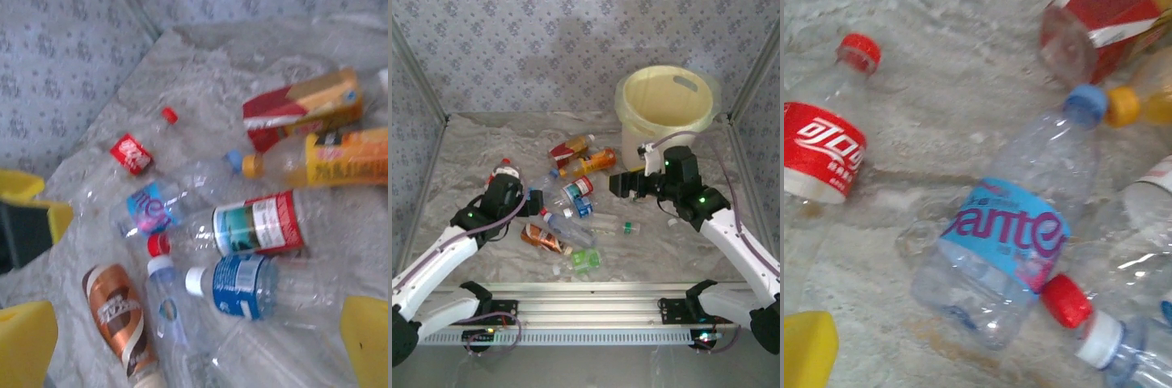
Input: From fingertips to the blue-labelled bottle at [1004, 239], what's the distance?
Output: It's 10.4 cm.
